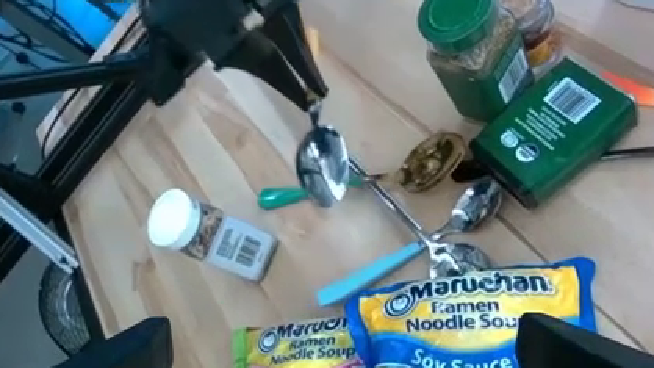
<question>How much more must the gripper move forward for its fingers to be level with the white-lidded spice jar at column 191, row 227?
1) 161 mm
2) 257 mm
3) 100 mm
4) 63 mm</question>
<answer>2)</answer>
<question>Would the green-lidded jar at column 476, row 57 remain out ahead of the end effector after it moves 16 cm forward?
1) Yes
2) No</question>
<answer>1)</answer>
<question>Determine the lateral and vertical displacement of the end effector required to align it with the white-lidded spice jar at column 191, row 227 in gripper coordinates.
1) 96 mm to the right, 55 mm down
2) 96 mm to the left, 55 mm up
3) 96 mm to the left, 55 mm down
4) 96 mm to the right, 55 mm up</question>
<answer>3)</answer>
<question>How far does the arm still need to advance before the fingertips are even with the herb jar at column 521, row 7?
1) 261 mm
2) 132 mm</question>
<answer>1)</answer>
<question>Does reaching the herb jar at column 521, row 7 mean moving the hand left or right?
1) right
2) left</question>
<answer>1)</answer>
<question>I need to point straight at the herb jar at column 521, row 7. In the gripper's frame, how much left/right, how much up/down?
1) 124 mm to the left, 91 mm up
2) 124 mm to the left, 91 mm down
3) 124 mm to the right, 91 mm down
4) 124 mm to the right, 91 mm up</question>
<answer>4)</answer>
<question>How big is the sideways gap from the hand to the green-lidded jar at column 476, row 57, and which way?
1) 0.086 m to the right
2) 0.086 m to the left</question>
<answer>1)</answer>
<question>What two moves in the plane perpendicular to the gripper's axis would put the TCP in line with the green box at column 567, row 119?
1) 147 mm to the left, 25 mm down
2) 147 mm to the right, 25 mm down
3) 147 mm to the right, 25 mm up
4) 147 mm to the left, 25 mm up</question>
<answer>3)</answer>
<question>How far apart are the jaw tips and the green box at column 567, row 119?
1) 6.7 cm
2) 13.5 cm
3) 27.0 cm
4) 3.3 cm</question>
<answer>3)</answer>
